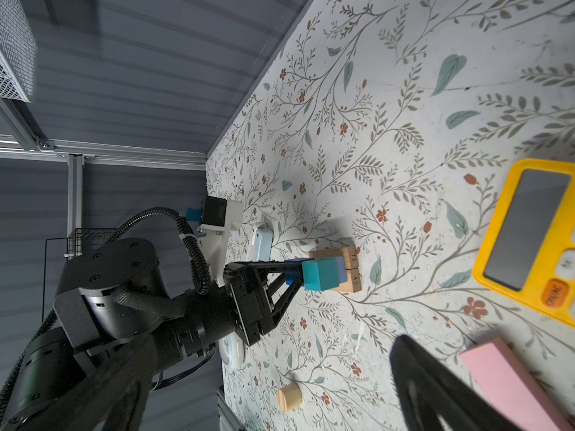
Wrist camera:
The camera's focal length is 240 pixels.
**Question:** Would it be a mistake to describe the tan cylinder near 289,395 as being to the right of the pink block near 511,388 in this photo? Return JSON.
**Answer:** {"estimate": "yes"}

**Question:** Quick one: tapping the tan cylinder near 289,395 to move it farther from the pink block near 511,388. right or left side, as seen in the image? Return JSON.
**Answer:** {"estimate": "right"}

**Question:** Which half, top or bottom, does the yellow calculator occupy after the frame is given a three-quarter turn anticlockwise? Return JSON.
**Answer:** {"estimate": "bottom"}

**Question:** Which of the yellow calculator or the tan cylinder near 289,395 could the wrist camera touch with a shorter straight move? Return JSON.
**Answer:** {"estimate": "the yellow calculator"}

**Question:** In a vertically flipped version of this photo, is the yellow calculator on the right or left? Return JSON.
**Answer:** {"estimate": "right"}

